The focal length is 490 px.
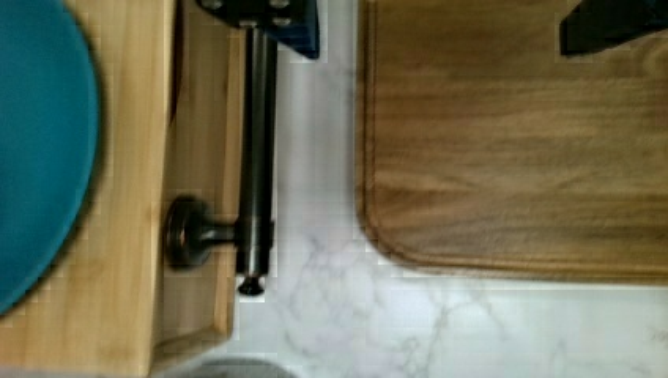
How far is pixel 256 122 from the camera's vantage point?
1.025ft

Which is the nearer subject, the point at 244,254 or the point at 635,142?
the point at 244,254

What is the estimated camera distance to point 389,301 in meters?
0.377

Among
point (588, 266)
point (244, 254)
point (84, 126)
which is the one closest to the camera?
point (84, 126)

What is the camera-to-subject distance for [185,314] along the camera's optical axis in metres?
0.321

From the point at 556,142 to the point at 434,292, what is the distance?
0.474 ft

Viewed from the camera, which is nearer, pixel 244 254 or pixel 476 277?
pixel 244 254

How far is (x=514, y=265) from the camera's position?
354mm

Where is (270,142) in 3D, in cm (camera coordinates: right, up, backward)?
(-4.6, 2.7, -31.4)

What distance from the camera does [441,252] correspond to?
36.2 centimetres

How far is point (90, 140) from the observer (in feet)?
0.858

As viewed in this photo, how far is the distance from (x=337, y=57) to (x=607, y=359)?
0.308m

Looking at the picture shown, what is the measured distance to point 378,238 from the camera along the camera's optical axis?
370 mm

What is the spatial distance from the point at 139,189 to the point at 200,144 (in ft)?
0.231

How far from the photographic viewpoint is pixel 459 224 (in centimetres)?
36.3

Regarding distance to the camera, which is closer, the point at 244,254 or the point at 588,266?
the point at 244,254

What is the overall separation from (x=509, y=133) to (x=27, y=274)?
0.323 meters

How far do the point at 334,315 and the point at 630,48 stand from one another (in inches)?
11.86

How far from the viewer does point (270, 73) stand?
1.053ft

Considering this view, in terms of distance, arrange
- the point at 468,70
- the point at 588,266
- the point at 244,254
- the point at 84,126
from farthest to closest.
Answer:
the point at 468,70, the point at 588,266, the point at 244,254, the point at 84,126

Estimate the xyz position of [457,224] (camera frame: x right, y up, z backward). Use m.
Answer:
(0.087, -0.030, -0.363)

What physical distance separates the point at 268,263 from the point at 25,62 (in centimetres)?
19.2

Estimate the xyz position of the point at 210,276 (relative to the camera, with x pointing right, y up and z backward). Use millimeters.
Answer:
(-97, -69, -363)
